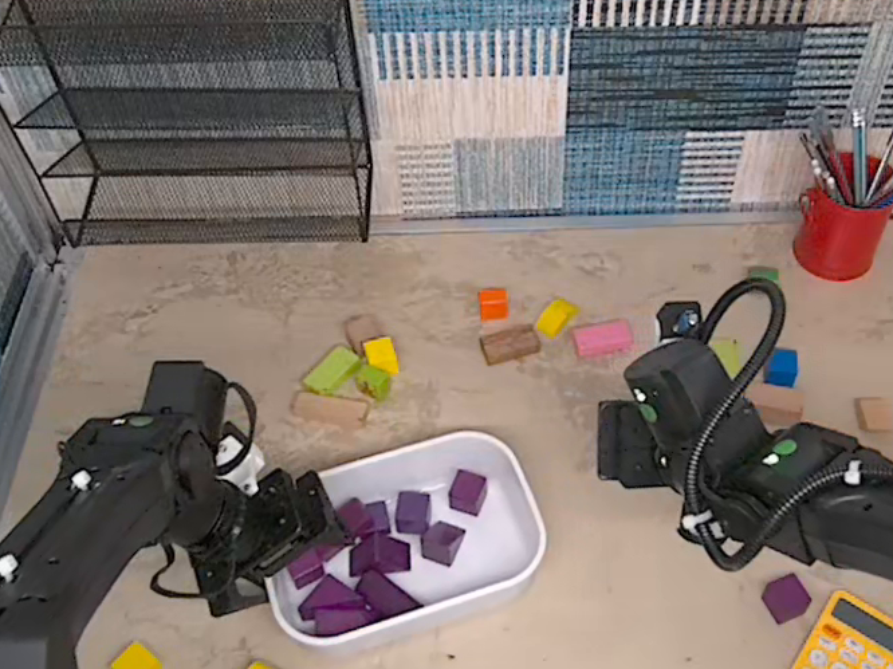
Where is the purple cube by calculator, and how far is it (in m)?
(787, 598), 0.914 m
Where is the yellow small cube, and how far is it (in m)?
(137, 665), 0.890 m
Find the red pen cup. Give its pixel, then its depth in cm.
(833, 240), 115.9 cm
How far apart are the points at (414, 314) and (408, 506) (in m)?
0.266
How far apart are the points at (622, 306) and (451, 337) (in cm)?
19.8
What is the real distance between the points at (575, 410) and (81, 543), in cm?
60.3
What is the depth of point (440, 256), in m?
1.212
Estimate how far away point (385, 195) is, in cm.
123.5
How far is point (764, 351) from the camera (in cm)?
68.2
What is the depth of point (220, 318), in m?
1.155
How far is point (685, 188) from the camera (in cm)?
124.8
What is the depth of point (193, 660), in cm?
90.0
